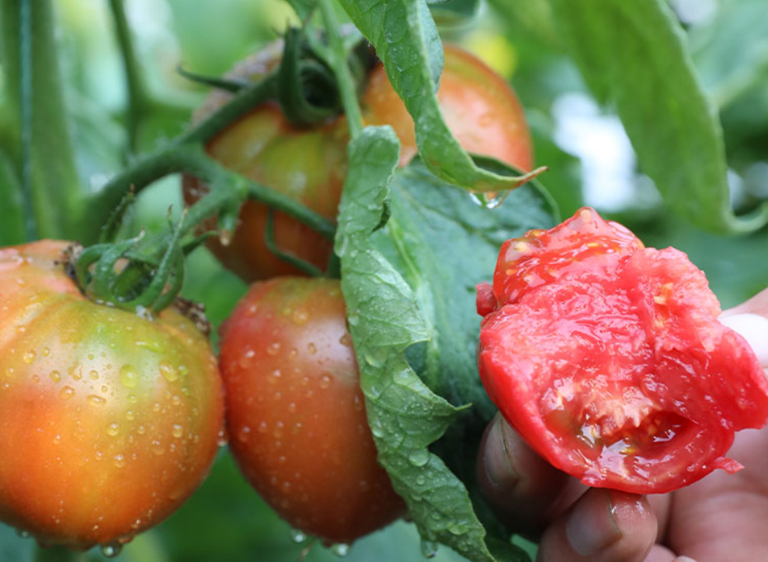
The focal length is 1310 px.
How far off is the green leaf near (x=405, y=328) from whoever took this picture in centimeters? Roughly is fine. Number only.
25
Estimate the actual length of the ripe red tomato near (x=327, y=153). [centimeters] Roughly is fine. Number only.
8
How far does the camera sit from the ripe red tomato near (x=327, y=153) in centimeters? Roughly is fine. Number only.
31
